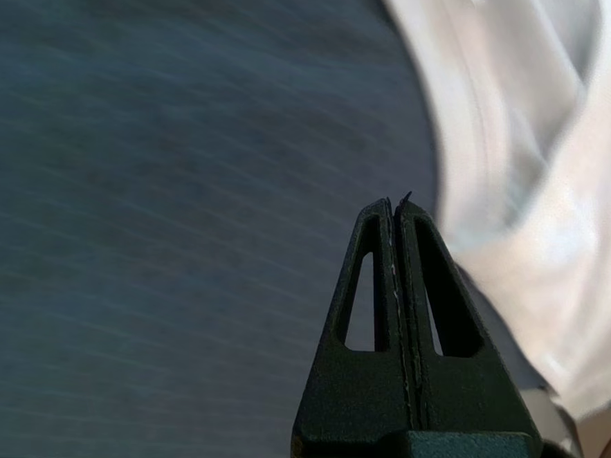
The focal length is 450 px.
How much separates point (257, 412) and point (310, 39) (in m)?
0.120

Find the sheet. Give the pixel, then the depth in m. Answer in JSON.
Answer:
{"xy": [117, 218], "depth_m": 0.124}

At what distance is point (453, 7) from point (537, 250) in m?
0.094

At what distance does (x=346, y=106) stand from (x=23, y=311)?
0.341ft

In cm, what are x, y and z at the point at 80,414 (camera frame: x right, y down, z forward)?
(-6.4, 5.3, 13.5)

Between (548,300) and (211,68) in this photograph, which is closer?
(211,68)

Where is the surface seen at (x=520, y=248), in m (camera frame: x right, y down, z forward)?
(0.082, 0.008, 0.163)

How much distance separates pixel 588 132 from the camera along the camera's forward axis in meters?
0.156

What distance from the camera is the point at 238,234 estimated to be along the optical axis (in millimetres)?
134

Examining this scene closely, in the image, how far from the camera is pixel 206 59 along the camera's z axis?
122 mm

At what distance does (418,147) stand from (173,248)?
0.083 metres

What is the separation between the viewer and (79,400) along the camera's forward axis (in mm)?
134

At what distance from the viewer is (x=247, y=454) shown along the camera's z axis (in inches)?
6.27

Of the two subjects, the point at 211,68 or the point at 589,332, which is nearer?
the point at 211,68

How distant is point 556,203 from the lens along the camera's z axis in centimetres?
16.3

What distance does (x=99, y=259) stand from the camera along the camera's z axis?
0.410 ft

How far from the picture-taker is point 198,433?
0.150 meters
